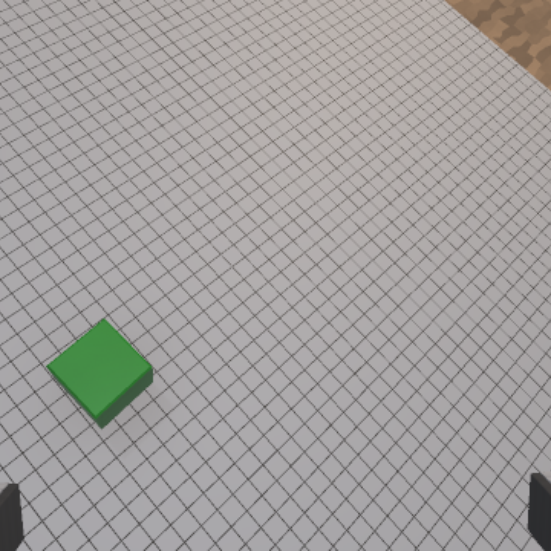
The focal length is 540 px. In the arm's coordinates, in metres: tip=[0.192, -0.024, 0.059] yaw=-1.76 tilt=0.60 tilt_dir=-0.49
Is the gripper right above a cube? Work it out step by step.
Cube: at (101, 372)
Where the gripper would land if lowered vertically: (208, 511)
Gap right in the picture ≈ -0.047 m
Gap up in the picture ≈ 0.052 m
Picture right, in the arm's axes = (cos(yaw), sin(yaw)) = (cos(-1.76), sin(-1.76)) = (-0.188, -0.982)
Picture up, in the arm's axes = (-sin(yaw), cos(yaw)) = (0.982, -0.188)
Move = gap right * picture right + gap up * picture up = -0.047 * (-0.188, -0.982) + 0.052 * (0.982, -0.188) = (0.060, 0.036) m
Target = tip + move = (0.192, -0.024) + (0.060, 0.036) = (0.252, 0.012) m
Length of the move = sqrt(0.060^2 + 0.036^2) = 0.070 m
Lined up (within 0.02 m)? 0.070 >= 0.02, so no
